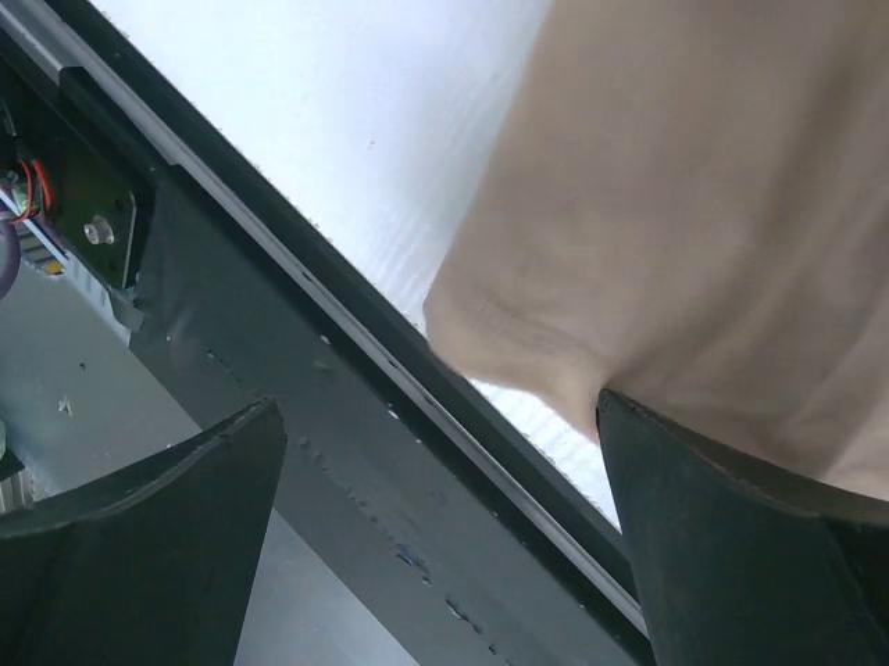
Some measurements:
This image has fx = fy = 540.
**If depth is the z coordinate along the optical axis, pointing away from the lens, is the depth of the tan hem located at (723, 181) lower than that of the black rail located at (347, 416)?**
Yes

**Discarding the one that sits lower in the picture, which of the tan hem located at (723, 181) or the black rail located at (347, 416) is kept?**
The tan hem

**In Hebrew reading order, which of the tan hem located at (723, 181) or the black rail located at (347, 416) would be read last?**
The black rail

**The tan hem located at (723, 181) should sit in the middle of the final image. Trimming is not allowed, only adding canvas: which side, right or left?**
Right

